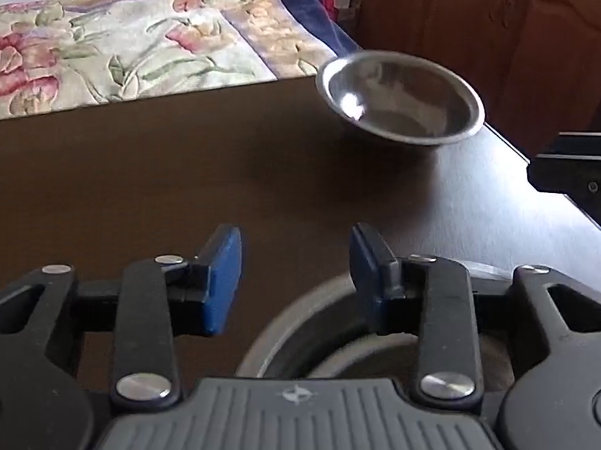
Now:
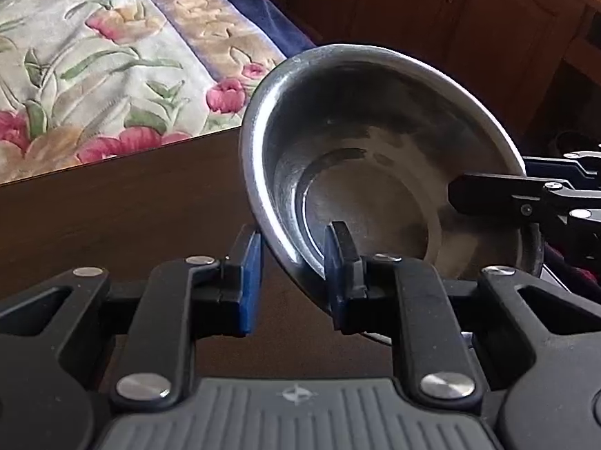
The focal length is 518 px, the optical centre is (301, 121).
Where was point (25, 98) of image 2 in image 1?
[108, 94]
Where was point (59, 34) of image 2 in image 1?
[141, 44]
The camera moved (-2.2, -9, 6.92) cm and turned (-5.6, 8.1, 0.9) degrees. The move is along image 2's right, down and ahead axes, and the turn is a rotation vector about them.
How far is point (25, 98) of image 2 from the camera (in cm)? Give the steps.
In image 1: (108, 94)
Lens distortion: too large to triangulate
Depth ≈ 75.6 cm
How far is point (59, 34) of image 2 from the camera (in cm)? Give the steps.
In image 1: (141, 44)
Lens distortion: too large to triangulate
Depth ≈ 90.5 cm
